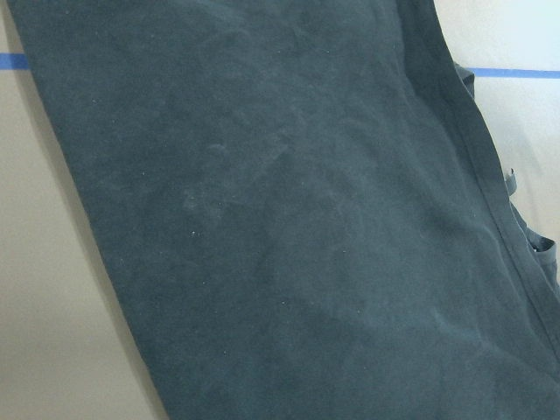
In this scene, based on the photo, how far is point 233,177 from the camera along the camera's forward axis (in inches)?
10.51

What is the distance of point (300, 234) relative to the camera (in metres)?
0.28

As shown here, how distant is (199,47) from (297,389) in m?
0.23

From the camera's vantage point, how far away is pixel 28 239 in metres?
0.21

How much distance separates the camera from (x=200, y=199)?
25.4cm

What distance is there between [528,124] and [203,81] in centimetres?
36.7

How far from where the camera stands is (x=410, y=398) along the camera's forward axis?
0.931ft

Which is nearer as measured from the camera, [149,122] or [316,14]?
[149,122]

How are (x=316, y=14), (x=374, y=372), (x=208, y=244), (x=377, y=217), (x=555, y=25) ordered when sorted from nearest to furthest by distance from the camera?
(x=208, y=244), (x=374, y=372), (x=377, y=217), (x=316, y=14), (x=555, y=25)

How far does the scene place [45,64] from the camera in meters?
0.23

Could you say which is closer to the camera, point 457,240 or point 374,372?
point 374,372

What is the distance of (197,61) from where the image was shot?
0.27 m

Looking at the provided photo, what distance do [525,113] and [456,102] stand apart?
0.440ft

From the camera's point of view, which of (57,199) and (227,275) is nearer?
(57,199)

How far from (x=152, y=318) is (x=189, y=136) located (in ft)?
0.37

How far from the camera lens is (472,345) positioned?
320 mm

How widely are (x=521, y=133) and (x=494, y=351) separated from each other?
241mm

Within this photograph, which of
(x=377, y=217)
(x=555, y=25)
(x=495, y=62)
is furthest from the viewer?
(x=555, y=25)

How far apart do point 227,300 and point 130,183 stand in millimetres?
90

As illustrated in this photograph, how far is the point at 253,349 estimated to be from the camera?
0.807ft

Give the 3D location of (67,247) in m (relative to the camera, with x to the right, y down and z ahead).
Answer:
(-0.113, 0.019, 0.216)

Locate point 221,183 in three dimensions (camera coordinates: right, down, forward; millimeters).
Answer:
(-38, -19, 263)

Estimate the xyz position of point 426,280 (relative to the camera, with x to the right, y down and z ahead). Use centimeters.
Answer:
(11.4, 5.3, 31.6)
